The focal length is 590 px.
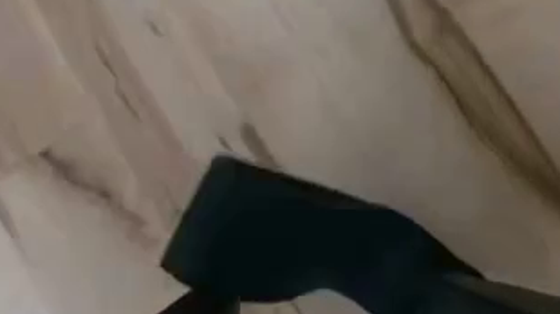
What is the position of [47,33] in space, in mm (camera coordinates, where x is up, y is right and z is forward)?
(27, -51, 128)

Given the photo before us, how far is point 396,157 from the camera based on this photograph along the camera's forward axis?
109 mm

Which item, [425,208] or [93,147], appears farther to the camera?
[93,147]

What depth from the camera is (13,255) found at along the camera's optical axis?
0.145 meters

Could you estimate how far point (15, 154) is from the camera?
13.8 cm

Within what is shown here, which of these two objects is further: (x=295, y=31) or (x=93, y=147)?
(x=93, y=147)

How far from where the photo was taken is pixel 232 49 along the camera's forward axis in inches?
4.53

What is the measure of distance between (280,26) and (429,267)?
2.10 inches

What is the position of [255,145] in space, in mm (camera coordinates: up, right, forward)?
(2, -5, 118)

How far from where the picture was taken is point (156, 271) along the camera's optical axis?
13.2 centimetres

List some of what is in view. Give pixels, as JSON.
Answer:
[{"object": "black rubber band", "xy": [288, 239]}]

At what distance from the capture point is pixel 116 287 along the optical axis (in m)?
0.136

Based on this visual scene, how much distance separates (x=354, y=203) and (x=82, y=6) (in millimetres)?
70

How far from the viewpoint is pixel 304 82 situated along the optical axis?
112 mm

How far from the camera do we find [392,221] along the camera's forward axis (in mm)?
111

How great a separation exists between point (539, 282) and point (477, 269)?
11 millimetres

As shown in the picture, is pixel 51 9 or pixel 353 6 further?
pixel 51 9

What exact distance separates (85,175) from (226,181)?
0.116 ft
